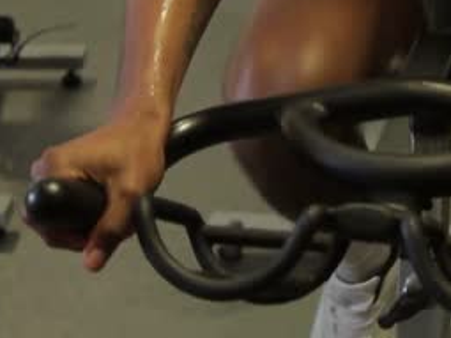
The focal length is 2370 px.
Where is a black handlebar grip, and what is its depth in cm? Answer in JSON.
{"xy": [66, 204], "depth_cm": 171.7}
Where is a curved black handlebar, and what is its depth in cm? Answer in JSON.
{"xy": [370, 218], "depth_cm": 167.5}
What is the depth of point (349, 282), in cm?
238.7
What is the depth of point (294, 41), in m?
2.118
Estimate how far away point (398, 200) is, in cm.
169.0
